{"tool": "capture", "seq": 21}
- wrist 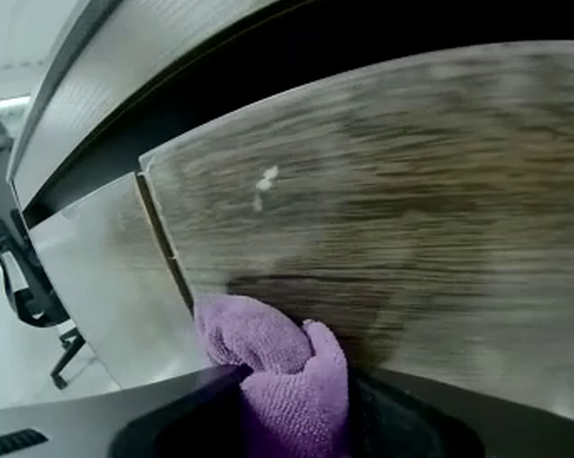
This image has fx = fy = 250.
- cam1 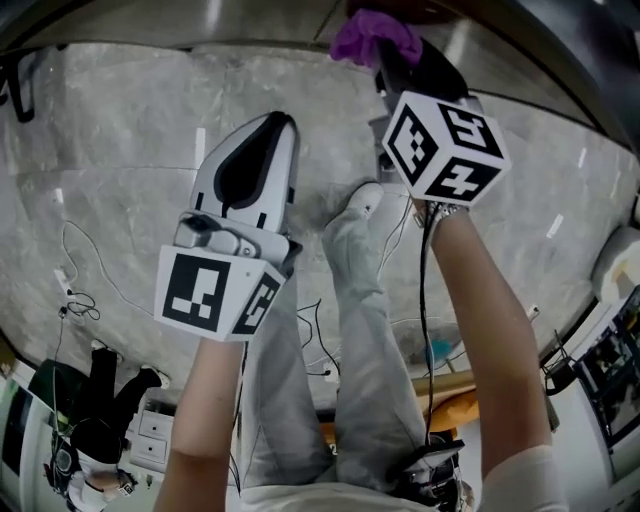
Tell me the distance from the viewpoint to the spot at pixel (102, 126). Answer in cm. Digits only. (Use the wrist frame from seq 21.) 12.0
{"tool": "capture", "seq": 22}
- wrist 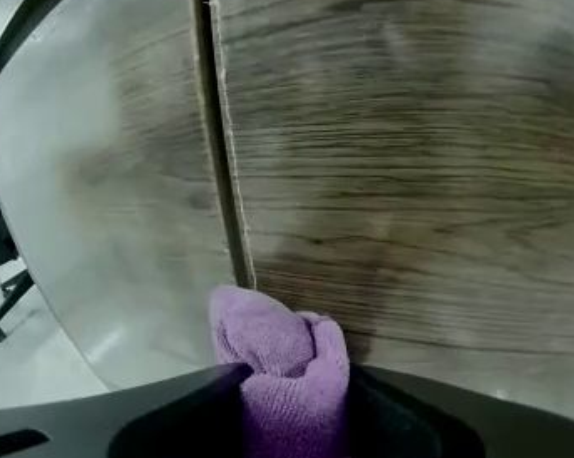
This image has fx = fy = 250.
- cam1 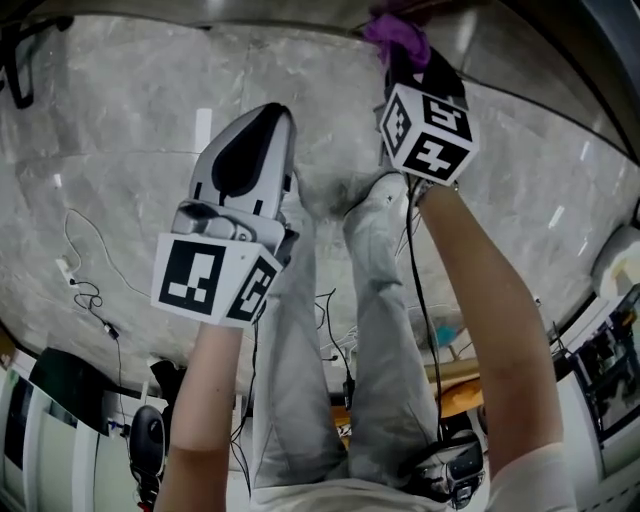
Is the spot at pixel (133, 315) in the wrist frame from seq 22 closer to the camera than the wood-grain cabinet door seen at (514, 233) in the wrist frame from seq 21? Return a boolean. false
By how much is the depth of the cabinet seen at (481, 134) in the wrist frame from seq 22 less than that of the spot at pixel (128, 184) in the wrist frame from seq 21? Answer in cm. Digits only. 6.6
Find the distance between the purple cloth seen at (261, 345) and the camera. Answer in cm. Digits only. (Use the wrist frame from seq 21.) 9.2
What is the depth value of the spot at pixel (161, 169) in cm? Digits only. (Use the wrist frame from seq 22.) 11.4
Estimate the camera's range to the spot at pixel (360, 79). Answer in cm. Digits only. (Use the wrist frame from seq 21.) 6.4
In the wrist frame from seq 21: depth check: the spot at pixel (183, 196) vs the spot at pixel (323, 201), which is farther spot at pixel (183, 196)
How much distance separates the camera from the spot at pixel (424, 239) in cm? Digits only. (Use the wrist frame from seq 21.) 7.3
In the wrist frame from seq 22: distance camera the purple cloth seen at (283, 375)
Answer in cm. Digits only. 7.9
